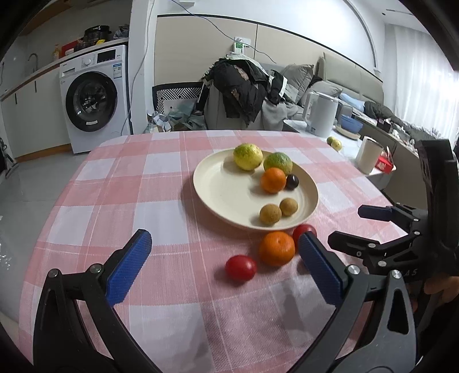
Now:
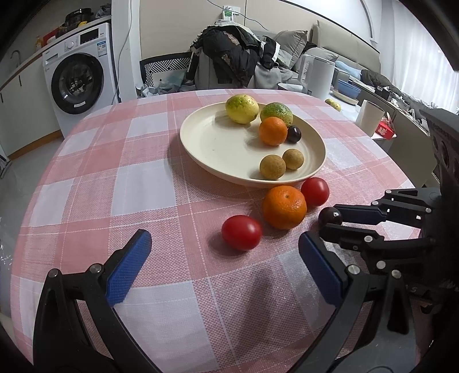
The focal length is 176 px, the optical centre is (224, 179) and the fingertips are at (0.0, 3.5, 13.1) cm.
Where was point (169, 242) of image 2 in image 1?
[182, 272]
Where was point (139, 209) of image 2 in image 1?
[156, 242]
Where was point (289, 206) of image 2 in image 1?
[279, 249]
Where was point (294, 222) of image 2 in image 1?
[283, 261]
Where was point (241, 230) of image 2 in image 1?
[240, 266]
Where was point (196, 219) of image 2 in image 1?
[204, 255]
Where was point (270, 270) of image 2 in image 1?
[262, 298]
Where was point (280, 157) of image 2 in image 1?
[277, 206]
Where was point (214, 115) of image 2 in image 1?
[223, 161]
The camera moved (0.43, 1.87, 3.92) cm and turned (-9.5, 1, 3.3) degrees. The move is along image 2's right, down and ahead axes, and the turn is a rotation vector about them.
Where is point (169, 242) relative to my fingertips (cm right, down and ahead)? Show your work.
Same point in image 1: (182, 272)
Lens distortion: significant, but it mostly cancels in the depth
With the camera's turn undone = (182, 272) rotated by (9.5, -1, -3.3) degrees = (186, 240)
Parallax in x = 186 - 169 = 17 px
Pixels from centre = 186 - 224 = -38 px
Depth = (focal length * move right - pixels from centre * move ahead) / parallax = (176 * 0.43 - (-38) * 3.92) / 17 = (75.68 - (-148.96)) / 17 = 224.64 / 17 = 13.2 cm
Right of the camera: about -4.5 cm
Down from the camera: about 5.2 cm
Offset = (right, down, depth) - fingertips = (-4.5, 5.2, 13.2) - (0.0, 3.5, 13.1) = (-4.5, 1.7, 0.1) cm
Between the fingers? maybe
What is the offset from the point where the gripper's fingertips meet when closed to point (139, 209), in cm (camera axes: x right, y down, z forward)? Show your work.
Same point in image 1: (156, 242)
Lens distortion: too large to triangulate
Depth by eye: about 16.3 cm
Right of the camera: about -8.7 cm
Down from the camera: about 3.0 cm
Offset = (right, down, depth) - fingertips = (-8.7, 3.0, 16.3) - (0.0, 3.5, 13.1) = (-8.7, -0.5, 3.2) cm
Between the fingers? no
